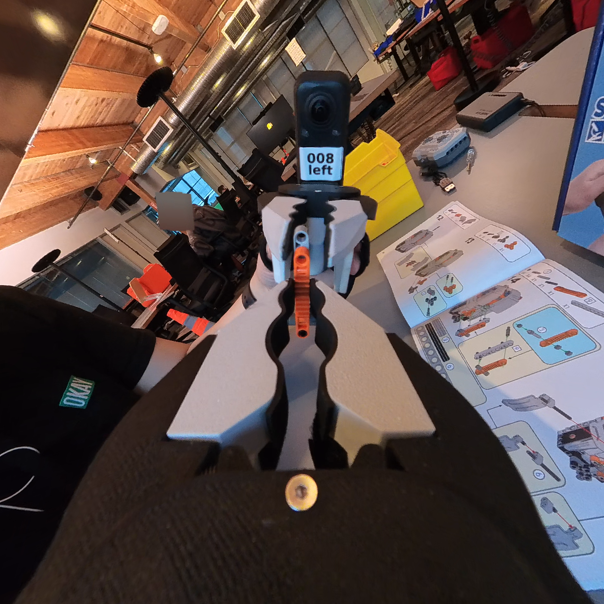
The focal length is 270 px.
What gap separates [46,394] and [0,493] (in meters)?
0.086

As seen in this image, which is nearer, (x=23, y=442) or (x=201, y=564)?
(x=201, y=564)

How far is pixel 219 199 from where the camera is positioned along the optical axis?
3.417 meters

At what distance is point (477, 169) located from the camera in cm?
38.9

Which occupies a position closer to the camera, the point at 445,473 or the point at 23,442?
the point at 445,473

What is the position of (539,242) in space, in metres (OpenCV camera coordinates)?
(0.215, -0.054, 0.241)

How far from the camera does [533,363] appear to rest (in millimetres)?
179

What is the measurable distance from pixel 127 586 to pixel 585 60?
2.226ft

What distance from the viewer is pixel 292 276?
179 mm

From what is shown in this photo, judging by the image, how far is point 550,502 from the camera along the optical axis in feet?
0.444

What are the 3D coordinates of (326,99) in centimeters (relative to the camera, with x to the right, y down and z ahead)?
(2.0, -15.7, 21.1)

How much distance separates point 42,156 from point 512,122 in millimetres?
5541

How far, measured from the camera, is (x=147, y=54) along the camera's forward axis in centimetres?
446.3

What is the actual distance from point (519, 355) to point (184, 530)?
224 millimetres

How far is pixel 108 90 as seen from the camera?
13.219ft

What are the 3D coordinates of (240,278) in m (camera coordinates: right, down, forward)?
(-0.815, -0.314, 3.636)

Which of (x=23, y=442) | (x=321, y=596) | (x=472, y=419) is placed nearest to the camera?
(x=321, y=596)

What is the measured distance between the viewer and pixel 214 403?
7.1 cm

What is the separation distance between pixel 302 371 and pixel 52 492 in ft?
0.887

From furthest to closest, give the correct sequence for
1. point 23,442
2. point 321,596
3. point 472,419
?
point 23,442
point 472,419
point 321,596

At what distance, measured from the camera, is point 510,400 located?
17.5cm

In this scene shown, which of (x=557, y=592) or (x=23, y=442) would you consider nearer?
(x=557, y=592)

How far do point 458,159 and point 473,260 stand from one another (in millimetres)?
289
